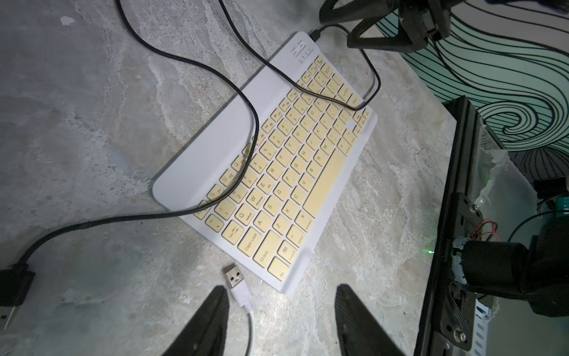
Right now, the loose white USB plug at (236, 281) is 4 inches from the gripper tips.
